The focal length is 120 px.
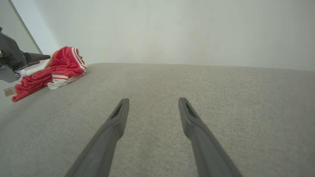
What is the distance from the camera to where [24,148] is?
17.4cm

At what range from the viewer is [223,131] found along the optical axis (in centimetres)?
13.3

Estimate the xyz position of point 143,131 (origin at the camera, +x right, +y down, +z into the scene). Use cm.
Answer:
(-1.8, 5.5, 15.3)

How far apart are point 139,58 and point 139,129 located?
20.77 inches

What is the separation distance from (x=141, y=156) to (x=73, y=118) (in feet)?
0.49

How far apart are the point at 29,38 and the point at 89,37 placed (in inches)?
20.66

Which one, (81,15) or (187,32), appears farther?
(81,15)

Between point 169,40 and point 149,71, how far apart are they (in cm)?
26.0

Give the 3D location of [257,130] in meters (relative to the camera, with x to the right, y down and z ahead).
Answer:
(0.108, 0.045, 0.126)

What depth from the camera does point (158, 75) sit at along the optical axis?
11.34 inches

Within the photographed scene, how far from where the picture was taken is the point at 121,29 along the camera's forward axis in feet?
2.00

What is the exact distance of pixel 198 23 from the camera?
0.44 meters

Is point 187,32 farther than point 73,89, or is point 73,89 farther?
point 187,32

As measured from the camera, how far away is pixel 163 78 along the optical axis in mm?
273

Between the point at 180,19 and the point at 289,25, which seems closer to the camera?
the point at 289,25

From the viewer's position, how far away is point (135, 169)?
0.12 metres

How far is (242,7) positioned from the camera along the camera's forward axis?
0.37 m
